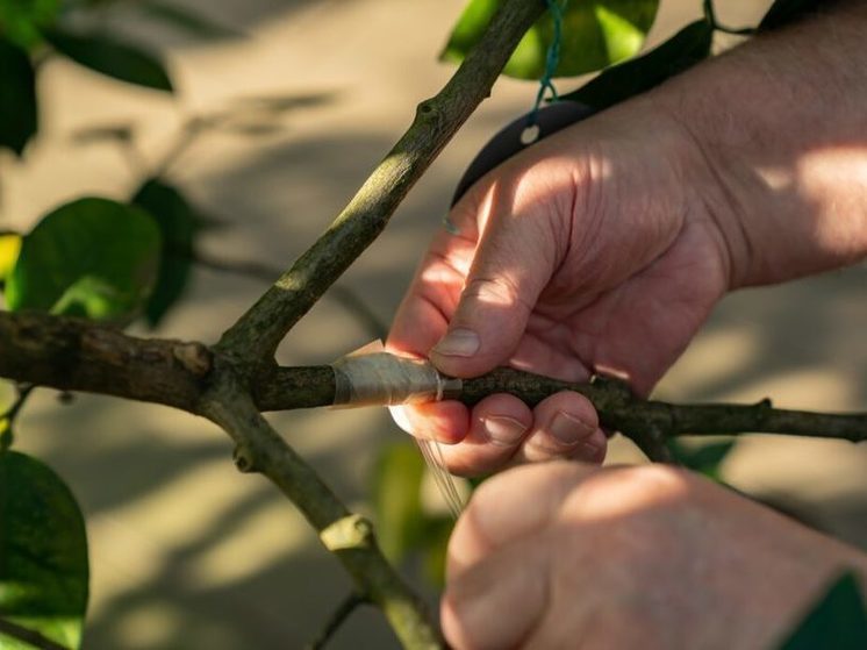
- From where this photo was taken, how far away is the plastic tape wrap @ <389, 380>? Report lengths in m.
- around 0.788 m
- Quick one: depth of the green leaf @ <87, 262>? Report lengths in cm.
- around 85.6 cm
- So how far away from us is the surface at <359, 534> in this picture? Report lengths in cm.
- around 64.3 cm
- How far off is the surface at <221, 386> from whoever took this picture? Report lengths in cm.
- around 69.4 cm
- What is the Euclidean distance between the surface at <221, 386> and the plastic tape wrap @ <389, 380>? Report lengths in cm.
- around 10.9 cm
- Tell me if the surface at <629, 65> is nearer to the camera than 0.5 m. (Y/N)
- N
